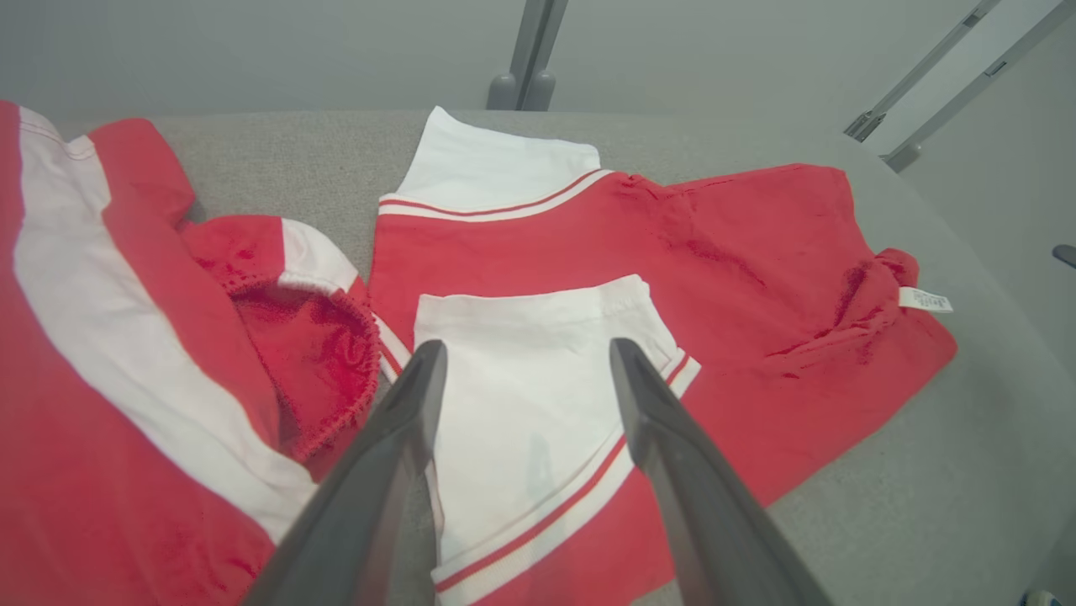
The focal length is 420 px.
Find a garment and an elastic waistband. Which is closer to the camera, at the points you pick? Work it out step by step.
Garment: at (509, 221), depth ≈ 25.9 cm
Elastic waistband: at (607, 300), depth ≈ 22.1 cm
Depths: 22.1 < 25.9
Closer to the camera: elastic waistband
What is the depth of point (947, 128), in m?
1.00
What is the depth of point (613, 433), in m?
0.20
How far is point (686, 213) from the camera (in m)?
0.28
